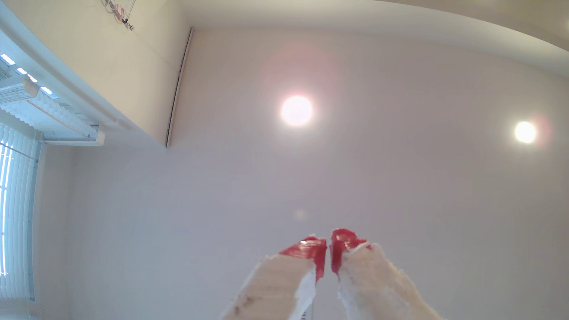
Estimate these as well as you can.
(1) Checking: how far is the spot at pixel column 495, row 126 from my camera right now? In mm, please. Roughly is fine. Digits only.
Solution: 1034
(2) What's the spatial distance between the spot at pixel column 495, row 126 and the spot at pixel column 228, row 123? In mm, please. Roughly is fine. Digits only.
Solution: 863
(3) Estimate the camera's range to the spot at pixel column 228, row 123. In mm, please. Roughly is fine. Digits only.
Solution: 1107
